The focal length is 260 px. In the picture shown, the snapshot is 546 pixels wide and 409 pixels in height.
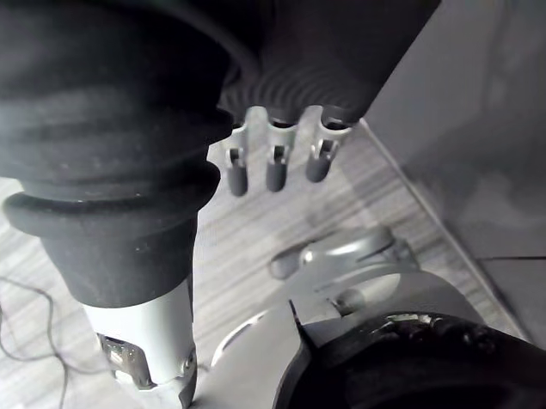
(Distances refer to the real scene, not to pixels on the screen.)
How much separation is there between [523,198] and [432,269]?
42.4 centimetres

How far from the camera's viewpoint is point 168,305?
0.07 metres

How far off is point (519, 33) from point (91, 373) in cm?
91.2

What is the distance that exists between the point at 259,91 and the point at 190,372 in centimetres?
12.6

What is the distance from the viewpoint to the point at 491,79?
151mm

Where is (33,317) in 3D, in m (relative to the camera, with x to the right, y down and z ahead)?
(-0.664, 0.313, 0.669)

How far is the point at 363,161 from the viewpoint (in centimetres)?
59.3

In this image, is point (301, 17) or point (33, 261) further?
point (33, 261)

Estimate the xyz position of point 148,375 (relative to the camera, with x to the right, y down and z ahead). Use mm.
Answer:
(-42, 58, 83)

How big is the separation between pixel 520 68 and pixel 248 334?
200mm

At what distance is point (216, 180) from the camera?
72mm

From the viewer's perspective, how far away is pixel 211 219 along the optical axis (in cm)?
63.4

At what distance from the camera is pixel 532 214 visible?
171mm

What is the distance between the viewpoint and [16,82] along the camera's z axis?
0.04m

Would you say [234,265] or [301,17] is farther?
[234,265]

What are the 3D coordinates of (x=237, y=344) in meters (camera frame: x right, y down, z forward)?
(-0.020, 0.080, 0.142)

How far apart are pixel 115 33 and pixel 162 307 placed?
0.07 metres

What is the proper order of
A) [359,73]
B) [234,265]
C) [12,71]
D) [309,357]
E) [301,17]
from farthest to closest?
[234,265], [309,357], [359,73], [301,17], [12,71]

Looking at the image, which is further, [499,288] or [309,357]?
[499,288]

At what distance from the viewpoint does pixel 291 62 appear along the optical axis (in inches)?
2.91

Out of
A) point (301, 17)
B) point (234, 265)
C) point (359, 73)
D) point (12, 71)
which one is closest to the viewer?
point (12, 71)

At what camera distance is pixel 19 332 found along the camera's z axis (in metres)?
0.67

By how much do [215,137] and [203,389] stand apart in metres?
0.13
